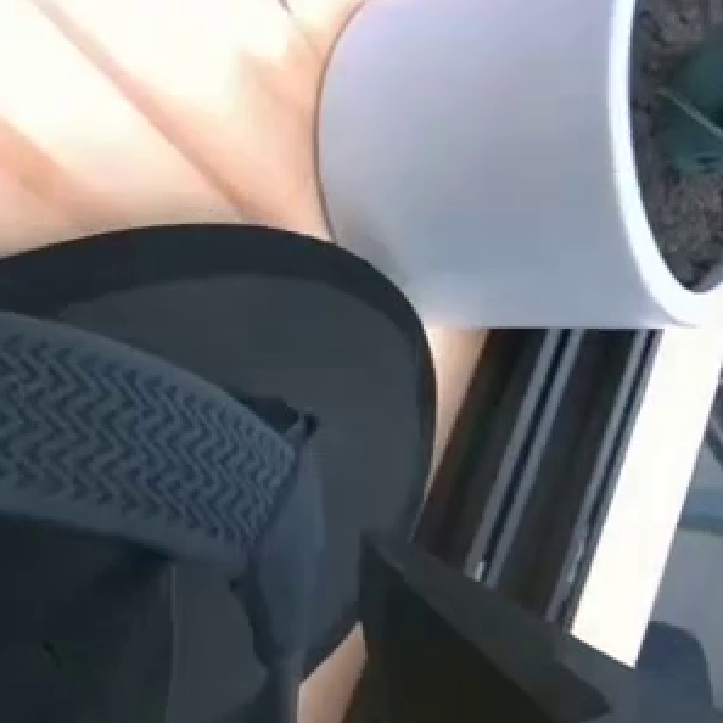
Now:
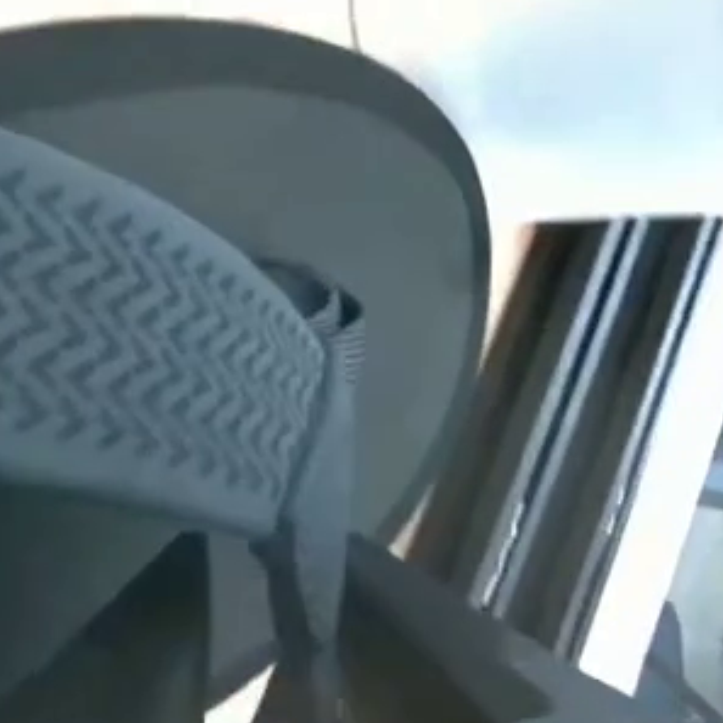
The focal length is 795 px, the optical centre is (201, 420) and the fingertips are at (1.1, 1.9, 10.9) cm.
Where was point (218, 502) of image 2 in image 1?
[202, 549]
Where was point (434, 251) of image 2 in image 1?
[388, 379]
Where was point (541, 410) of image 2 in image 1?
[498, 477]
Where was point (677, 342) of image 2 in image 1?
[626, 418]
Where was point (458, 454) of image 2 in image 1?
[427, 513]
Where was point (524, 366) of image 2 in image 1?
[483, 440]
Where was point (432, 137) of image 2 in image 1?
[376, 299]
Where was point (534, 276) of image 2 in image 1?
[488, 367]
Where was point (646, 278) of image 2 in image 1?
[590, 370]
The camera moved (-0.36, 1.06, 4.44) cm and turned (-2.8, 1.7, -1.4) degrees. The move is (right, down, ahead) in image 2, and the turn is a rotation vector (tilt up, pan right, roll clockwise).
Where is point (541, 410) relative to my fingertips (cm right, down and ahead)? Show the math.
In image 1: (498, 477)
Lens distortion: small
With the camera's turn undone = (498, 477) rotated by (2.8, -1.7, 1.4) degrees = (470, 445)
Shift in x = 470 - 541 = -71 px
Pixels from centre = 470 - 201 = 269 px
Depth = (focal length * move right - pixels from centre * move ahead) / shift = (795 * (-0.36) - 269 * 4.44) / (-71) = (-286.2 - 1194.36) / (-71) = -1480.56 / (-71) = 20.9 cm
Right of the camera = (x - centre x) * depth / focal length = (541 - 201) * 20.9 / 795 = 8.9 cm
Down from the camera = (y - centre y) * depth / focal length = (410 - 420) * 20.9 / 795 = -0.3 cm
Offset = (right, down, depth) - fingertips = (8.9, -0.3, 20.9) - (1.1, 1.9, 10.9) = (7.8, -2.2, 10.0) cm
Between the fingers? no
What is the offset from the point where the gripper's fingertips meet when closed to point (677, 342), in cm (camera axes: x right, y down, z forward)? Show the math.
In image 1: (626, 418)
Lens distortion: small
With the camera's turn undone = (626, 418) rotated by (2.8, -1.7, 1.4) degrees = (597, 389)
Shift in x = 597 - 677 = -80 px
Pixels from centre = 597 - 201 = 396 px
Depth = (focal length * move right - pixels from centre * move ahead) / shift = (795 * (-0.36) - 396 * 4.44) / (-80) = (-286.2 - 1758.24) / (-80) = -2044.44 / (-80) = 25.6 cm
Right of the camera ≈ 15.5 cm
Down from the camera ≈ -2.6 cm
Offset = (right, down, depth) - fingertips = (15.5, -2.6, 25.6) - (1.1, 1.9, 10.9) = (14.4, -4.5, 14.7) cm
Between the fingers? no
